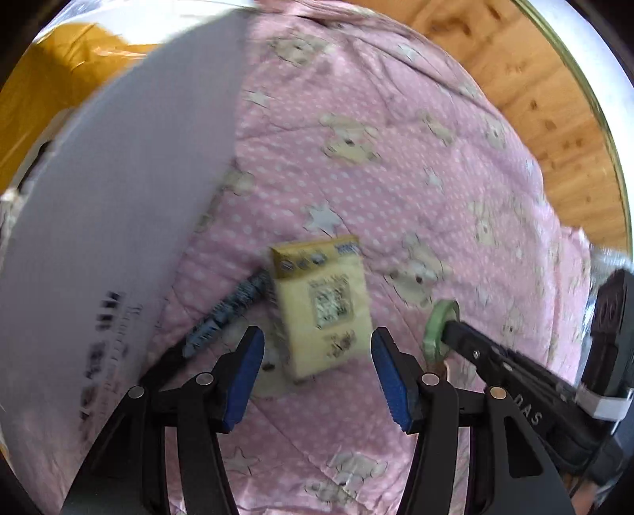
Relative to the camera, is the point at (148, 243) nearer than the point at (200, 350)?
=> yes
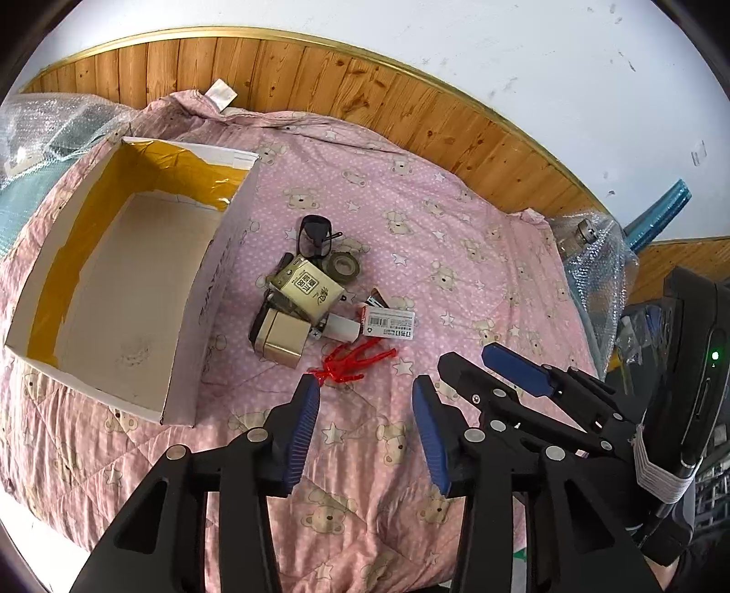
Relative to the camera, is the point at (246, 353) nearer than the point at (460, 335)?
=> yes
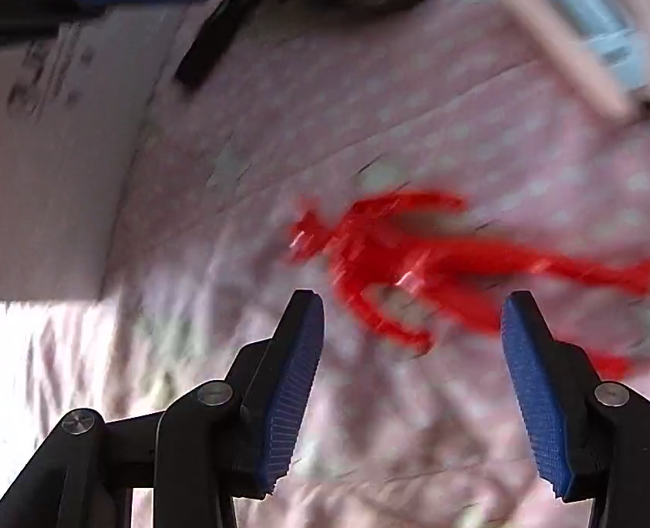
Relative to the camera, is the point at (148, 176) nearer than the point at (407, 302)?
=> no
